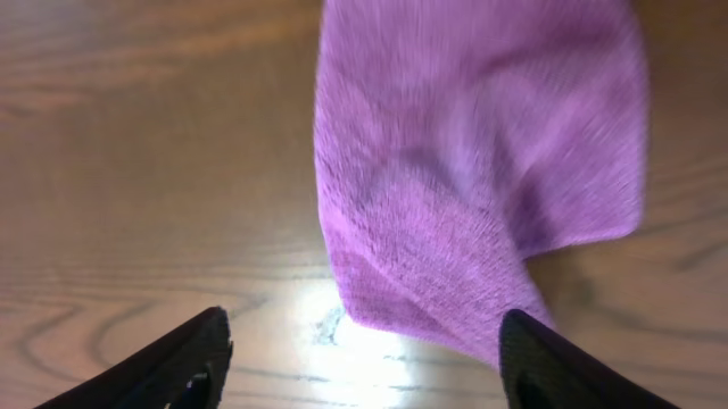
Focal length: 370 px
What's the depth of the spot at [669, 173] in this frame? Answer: approximately 19.3cm
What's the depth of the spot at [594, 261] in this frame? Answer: approximately 20.9cm
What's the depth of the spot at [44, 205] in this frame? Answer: approximately 32.6cm
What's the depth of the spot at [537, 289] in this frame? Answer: approximately 21.9cm
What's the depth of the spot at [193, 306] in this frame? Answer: approximately 29.4cm
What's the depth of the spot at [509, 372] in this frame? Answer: approximately 8.9cm
